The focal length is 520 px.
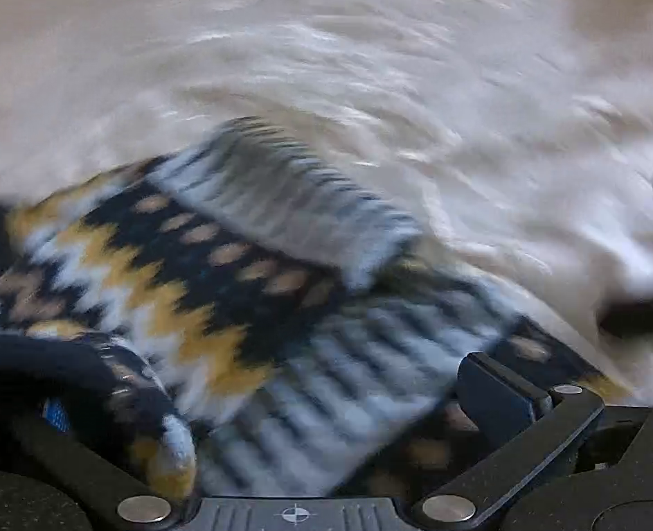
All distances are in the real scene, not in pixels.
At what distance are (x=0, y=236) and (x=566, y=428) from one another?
0.676 feet

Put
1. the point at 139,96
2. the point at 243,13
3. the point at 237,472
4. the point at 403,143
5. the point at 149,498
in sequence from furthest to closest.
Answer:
1. the point at 243,13
2. the point at 139,96
3. the point at 403,143
4. the point at 237,472
5. the point at 149,498

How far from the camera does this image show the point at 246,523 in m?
0.06

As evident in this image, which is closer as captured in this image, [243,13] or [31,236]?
[31,236]

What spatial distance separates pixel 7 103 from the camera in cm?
29.0

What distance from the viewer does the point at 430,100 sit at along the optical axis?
0.25 meters

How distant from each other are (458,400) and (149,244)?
12.0 cm

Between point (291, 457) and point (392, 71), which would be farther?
point (392, 71)

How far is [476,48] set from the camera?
0.951ft

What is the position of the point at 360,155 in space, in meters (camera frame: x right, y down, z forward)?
(0.015, -0.049, 0.226)

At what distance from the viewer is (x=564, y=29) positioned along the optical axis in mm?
303

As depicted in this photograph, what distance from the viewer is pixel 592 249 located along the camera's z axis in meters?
0.17

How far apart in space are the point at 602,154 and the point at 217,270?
6.91 inches

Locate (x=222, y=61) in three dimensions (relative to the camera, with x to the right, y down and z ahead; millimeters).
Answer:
(-62, -122, 290)

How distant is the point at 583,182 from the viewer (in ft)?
0.65

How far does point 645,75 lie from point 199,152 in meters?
0.26

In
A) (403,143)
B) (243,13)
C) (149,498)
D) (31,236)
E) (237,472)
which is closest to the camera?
(149,498)

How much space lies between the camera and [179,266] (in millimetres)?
174

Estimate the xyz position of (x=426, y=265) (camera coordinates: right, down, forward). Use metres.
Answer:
(0.032, 0.000, 0.165)

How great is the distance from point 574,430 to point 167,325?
12.1 centimetres

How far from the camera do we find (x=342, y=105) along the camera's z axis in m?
0.26

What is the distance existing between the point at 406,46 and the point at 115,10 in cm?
27.1

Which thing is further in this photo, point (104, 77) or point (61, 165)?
point (104, 77)
